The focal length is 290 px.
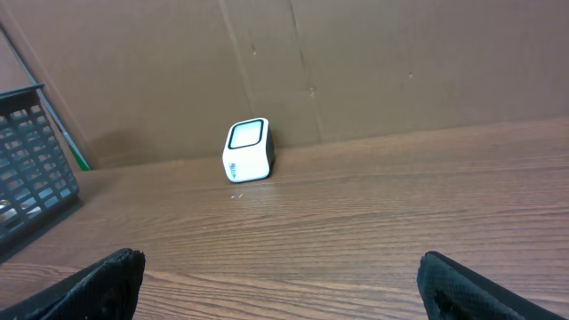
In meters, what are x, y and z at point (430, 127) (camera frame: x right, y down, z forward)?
(0.292, -0.062, 0.564)

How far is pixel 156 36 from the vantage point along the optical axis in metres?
0.653

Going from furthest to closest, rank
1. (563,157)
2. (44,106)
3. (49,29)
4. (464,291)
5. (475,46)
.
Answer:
1. (49,29)
2. (44,106)
3. (475,46)
4. (563,157)
5. (464,291)

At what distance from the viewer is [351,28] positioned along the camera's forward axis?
0.524m

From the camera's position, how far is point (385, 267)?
1.015ft

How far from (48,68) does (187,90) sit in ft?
1.467

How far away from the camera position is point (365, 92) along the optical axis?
0.570m

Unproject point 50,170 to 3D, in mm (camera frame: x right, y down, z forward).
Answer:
(-501, 25, 616)

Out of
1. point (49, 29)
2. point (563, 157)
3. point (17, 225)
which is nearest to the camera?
point (563, 157)

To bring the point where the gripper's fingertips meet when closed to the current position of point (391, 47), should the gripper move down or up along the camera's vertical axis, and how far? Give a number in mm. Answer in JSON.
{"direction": "up", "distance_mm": 236}

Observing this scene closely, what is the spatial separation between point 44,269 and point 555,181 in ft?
2.510

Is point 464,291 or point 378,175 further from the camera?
point 378,175

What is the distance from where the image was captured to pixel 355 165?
52.2cm

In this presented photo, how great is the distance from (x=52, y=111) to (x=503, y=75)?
114.6 cm

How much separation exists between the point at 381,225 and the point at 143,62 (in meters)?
0.653

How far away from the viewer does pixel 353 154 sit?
0.563 metres

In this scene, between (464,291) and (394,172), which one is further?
(394,172)

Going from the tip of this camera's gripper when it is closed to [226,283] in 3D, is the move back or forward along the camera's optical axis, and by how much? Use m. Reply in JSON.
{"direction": "forward", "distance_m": 0.254}

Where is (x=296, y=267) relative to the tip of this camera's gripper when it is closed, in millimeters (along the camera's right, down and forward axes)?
(17, 94, 247)

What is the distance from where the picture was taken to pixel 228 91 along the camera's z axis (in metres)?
0.663

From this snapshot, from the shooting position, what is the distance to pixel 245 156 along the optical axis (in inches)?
21.63

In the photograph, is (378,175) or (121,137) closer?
(378,175)

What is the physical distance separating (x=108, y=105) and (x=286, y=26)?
22.02 inches

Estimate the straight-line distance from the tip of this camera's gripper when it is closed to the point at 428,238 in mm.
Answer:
294

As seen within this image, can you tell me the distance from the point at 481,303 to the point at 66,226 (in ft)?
2.465

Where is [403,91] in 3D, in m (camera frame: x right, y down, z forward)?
(0.231, -0.129, 0.548)

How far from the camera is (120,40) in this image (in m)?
0.688
